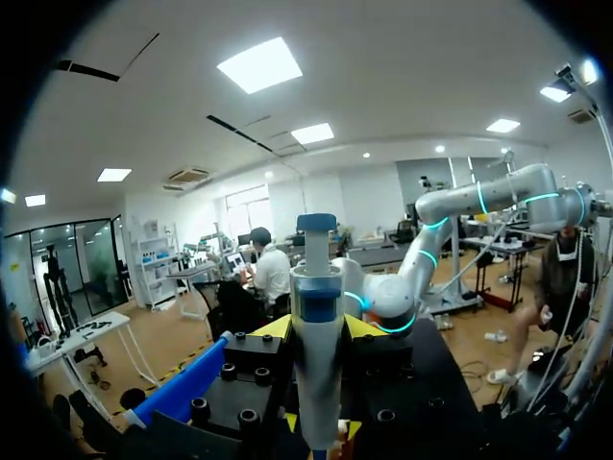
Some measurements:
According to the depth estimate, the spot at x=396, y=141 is 3.40 m from the camera.
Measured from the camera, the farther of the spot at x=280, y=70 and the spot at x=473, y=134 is the spot at x=473, y=134.
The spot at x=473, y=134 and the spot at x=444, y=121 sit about 1.22 m from each other.
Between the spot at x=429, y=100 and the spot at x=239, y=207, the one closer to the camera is the spot at x=429, y=100.
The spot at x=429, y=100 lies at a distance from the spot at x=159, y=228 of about 5.78 m.
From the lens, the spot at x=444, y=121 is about 2.53 m away.
